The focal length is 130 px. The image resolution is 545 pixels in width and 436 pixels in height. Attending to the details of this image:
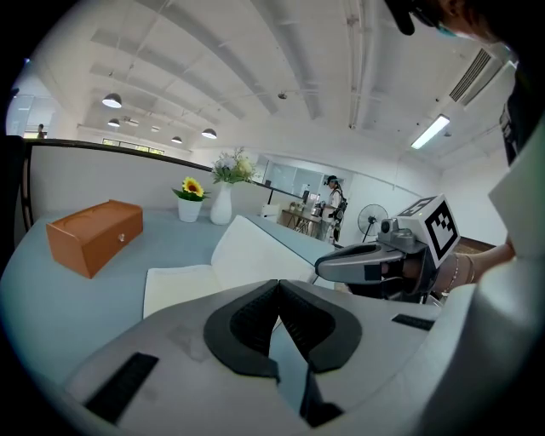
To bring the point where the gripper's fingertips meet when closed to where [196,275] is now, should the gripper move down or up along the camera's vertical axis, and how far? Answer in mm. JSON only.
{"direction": "down", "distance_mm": 68}

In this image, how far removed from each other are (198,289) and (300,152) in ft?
13.261

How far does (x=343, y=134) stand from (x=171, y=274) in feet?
14.195

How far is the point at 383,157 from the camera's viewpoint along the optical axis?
266.2 cm

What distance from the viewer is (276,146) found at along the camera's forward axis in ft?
12.500

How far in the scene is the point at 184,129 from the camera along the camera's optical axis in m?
4.326

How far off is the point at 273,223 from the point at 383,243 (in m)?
0.781

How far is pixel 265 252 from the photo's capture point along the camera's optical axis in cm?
19.4

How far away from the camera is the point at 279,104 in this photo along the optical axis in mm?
3138

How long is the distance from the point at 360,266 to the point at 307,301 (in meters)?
0.089

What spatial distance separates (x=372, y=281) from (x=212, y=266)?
0.304m

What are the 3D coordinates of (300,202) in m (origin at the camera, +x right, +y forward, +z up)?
(0.549, 2.703, 0.320)

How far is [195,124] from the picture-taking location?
430.5 cm

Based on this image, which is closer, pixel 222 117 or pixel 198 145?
pixel 222 117

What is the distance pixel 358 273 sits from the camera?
12.2 cm

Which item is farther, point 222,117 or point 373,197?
point 222,117

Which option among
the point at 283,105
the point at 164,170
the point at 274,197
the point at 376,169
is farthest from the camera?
the point at 283,105

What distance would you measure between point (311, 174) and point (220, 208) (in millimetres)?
4016

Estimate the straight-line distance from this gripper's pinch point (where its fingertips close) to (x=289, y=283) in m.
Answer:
0.013

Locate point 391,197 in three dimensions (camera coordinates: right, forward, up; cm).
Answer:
(308.6, 268.7, 53.1)

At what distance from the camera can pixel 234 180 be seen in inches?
21.68

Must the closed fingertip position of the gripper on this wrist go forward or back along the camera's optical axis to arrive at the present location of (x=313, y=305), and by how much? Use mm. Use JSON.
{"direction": "back", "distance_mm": 45}

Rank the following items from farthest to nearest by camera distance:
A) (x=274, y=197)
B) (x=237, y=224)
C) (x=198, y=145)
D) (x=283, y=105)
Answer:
(x=198, y=145), (x=283, y=105), (x=274, y=197), (x=237, y=224)

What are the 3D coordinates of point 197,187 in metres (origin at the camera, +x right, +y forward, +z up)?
(-0.322, 0.481, 0.123)

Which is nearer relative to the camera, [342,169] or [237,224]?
[237,224]

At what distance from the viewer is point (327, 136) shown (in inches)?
126.36

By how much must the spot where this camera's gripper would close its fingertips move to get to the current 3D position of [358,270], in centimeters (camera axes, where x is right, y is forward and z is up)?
(8.5, 1.2, -0.6)
